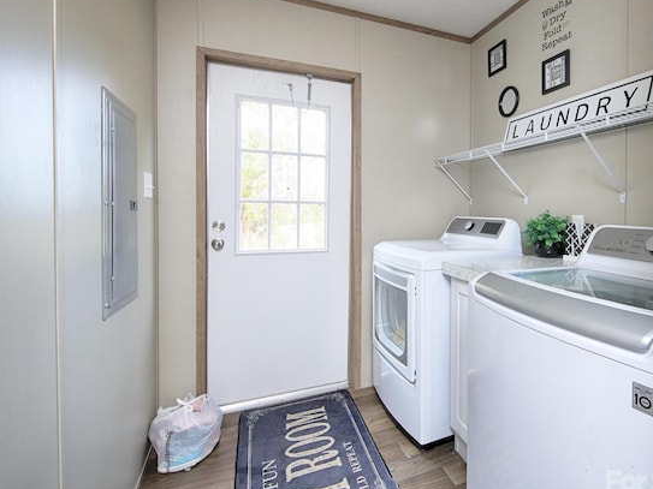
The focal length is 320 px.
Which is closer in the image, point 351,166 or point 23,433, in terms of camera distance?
point 23,433

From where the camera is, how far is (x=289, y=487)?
1361mm

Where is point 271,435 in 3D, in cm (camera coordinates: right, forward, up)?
(-29, 171, -103)

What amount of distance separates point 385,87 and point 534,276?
1637mm

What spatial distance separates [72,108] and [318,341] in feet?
5.48

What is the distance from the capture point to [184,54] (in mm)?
1818

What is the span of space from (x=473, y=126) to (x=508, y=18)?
2.12 ft

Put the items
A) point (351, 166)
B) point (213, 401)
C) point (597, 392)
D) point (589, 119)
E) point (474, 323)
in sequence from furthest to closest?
point (351, 166), point (213, 401), point (589, 119), point (474, 323), point (597, 392)

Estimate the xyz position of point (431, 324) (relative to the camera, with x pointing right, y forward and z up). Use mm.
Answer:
(500, 1476, -385)

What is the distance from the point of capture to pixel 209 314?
1.91 meters

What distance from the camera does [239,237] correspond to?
6.41 feet

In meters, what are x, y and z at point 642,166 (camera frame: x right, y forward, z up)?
(1.34, 1.28, 0.33)

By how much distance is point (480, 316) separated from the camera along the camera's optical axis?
3.17 feet

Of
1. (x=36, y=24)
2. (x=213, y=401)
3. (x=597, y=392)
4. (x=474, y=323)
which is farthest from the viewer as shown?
(x=213, y=401)

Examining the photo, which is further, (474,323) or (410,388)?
(410,388)

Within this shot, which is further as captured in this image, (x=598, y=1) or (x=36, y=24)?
(x=598, y=1)

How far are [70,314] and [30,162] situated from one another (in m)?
0.39

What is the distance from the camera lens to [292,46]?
1.97 metres

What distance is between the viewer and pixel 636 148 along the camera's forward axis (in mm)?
1299

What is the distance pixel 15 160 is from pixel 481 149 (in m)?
1.89

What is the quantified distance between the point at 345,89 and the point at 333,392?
2007 mm

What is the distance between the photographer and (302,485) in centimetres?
136

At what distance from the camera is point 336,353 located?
212 centimetres
